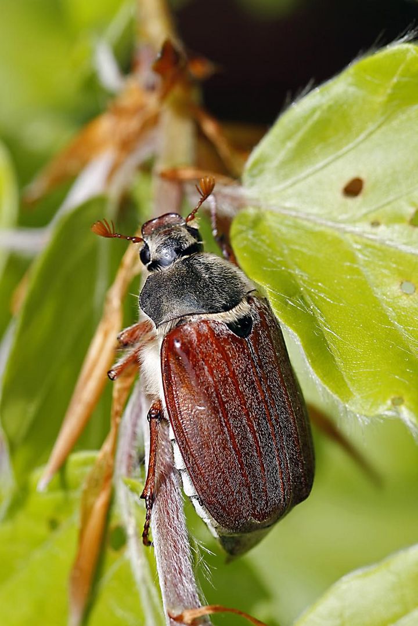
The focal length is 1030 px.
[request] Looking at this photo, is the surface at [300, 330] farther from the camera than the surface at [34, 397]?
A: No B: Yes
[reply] A
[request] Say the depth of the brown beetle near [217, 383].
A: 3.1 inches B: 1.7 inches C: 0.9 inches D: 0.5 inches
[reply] A
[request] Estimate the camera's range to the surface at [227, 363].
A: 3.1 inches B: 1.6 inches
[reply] A
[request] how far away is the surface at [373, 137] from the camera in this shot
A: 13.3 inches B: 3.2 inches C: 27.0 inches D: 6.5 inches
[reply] B
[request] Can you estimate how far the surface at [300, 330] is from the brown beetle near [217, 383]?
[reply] 0.4 inches
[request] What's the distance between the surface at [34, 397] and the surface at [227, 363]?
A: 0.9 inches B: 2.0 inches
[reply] A
